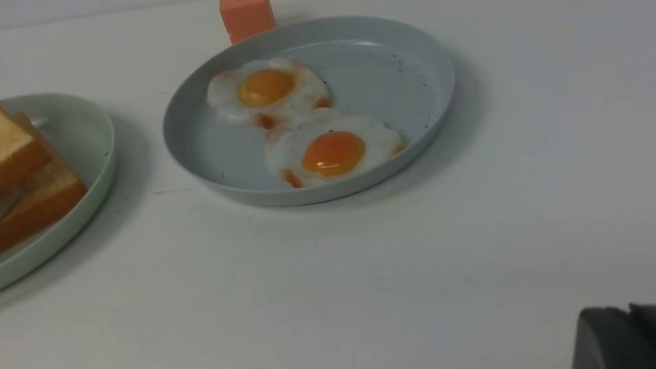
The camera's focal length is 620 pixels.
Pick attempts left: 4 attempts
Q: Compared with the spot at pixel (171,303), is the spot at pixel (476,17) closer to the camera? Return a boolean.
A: false
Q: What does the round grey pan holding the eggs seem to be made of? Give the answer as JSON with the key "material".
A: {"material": "metal"}
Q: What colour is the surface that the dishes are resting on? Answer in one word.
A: White
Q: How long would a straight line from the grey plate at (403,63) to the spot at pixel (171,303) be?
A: 8.9 inches
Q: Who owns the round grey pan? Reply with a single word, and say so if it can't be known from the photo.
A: Unknown
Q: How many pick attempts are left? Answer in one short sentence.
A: There are 4 attempts left.
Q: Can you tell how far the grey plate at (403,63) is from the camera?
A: 17.0 inches
